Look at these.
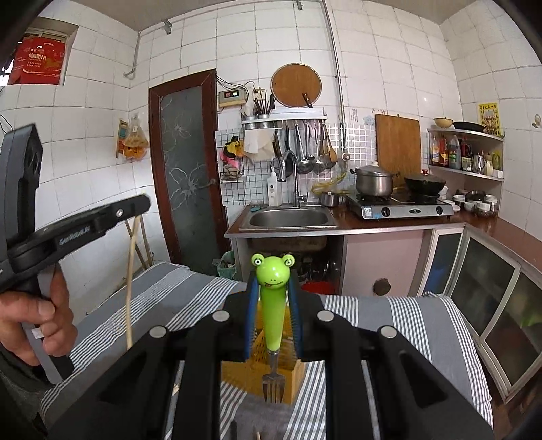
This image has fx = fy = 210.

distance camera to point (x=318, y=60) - 4 feet
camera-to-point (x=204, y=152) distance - 5 feet
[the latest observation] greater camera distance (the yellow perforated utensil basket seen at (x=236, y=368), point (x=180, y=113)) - Point (x=180, y=113)
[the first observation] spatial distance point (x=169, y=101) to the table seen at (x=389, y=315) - 6 feet
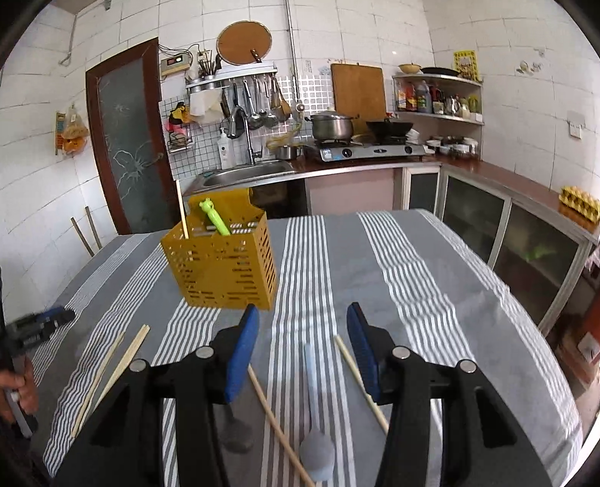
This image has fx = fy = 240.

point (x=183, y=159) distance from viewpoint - 5 feet
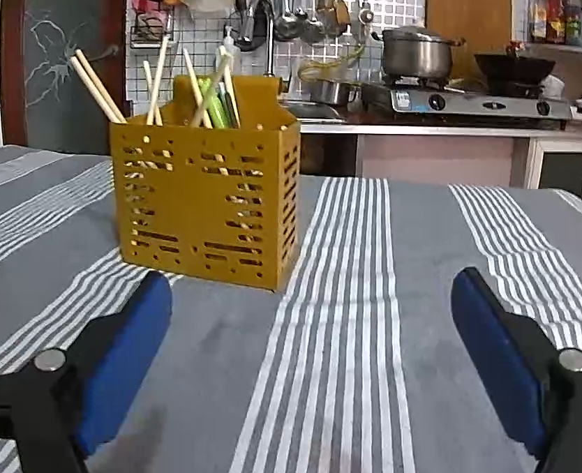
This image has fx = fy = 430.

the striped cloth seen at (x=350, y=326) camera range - 1 foot
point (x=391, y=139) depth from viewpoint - 4 feet
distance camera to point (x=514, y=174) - 4 feet
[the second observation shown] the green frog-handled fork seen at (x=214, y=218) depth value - 1 foot
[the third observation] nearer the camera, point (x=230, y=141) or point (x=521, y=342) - Point (x=521, y=342)
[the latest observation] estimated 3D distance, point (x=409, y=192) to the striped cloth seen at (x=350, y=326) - 1 foot
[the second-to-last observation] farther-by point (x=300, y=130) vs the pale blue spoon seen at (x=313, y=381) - 4 feet
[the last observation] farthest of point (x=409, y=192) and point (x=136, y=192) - Point (x=409, y=192)
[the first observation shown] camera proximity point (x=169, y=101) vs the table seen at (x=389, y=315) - The table seen at (x=389, y=315)
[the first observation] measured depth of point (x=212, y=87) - 4 feet
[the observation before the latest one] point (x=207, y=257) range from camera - 1 foot
